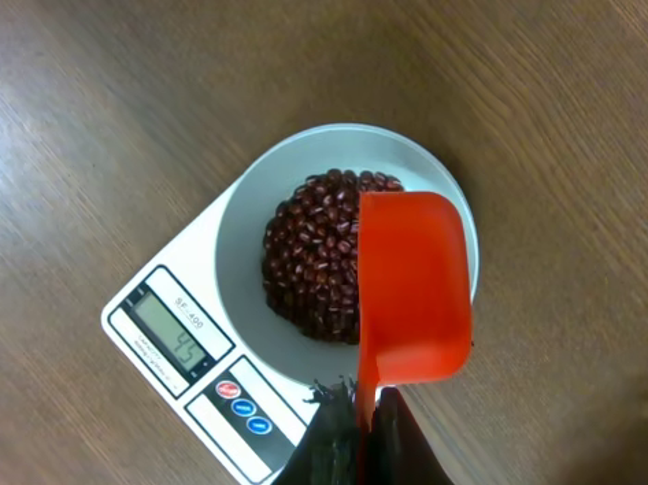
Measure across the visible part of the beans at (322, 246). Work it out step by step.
True span ~ 8.8 cm
Edge pixels: (299, 328), (345, 171)
Apparent span = sqrt((345 - 299)**2 + (328 - 171)**2) = 164 px
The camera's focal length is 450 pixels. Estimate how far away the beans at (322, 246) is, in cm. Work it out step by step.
Depth = focal length * true span / apparent span = 450 * 8.8 / 164 = 24.1 cm
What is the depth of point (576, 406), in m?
0.283
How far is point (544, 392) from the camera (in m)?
0.283
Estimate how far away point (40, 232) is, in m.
0.292
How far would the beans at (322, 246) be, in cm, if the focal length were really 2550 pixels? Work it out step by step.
Depth = focal length * true span / apparent span = 2550 * 8.8 / 164 = 136.8 cm
